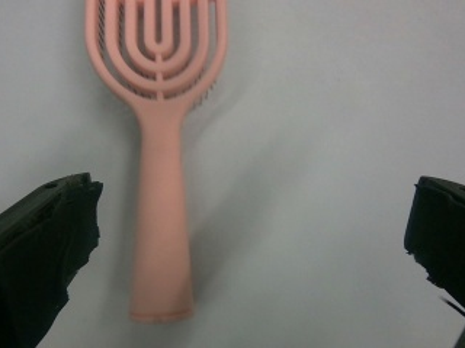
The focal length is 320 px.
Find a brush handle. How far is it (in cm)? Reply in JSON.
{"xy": [162, 295], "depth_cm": 14.1}
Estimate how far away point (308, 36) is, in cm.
20.9
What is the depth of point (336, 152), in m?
0.197
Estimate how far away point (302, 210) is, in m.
0.189
